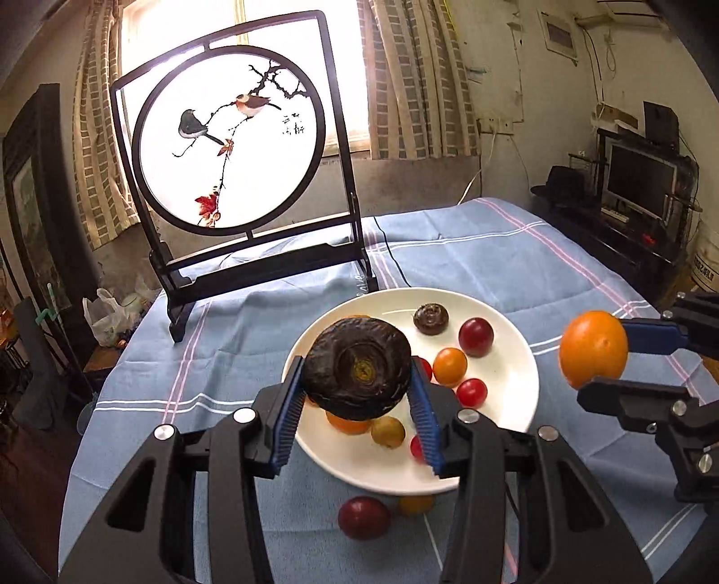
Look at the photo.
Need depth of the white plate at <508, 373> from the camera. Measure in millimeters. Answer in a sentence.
From the viewpoint of this photo, the white plate at <508, 373> is 248 millimeters away.
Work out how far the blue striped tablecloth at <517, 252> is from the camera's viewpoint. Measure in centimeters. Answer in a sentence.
The estimated depth of the blue striped tablecloth at <517, 252> from the camera is 45.7 centimeters.
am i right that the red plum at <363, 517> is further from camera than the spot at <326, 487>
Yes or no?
No.
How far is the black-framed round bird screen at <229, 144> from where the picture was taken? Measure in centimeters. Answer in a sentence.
Relative to the camera, the black-framed round bird screen at <229, 144> sits at a depth of 32.6 centimeters.
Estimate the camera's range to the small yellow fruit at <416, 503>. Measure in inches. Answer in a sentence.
The small yellow fruit at <416, 503> sits 6.3 inches from the camera.
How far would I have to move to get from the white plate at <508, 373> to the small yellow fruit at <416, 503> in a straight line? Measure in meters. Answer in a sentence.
Measured point to point, the white plate at <508, 373> and the small yellow fruit at <416, 503> are 0.162 meters apart.
